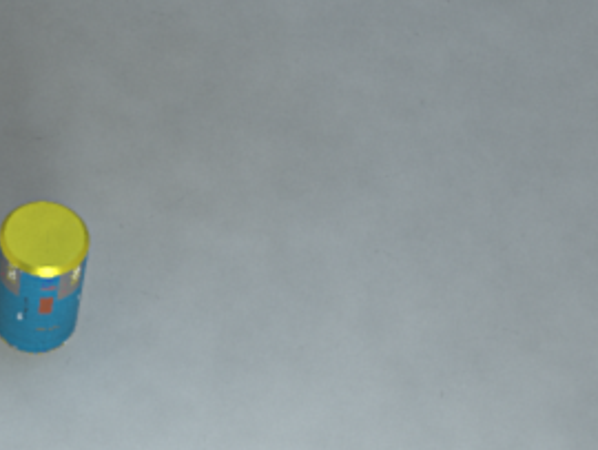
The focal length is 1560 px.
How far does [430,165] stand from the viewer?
1.412 metres

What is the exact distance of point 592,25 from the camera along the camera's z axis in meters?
1.554

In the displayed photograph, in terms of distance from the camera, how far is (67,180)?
4.335 feet

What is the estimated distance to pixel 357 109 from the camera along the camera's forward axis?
1.431m
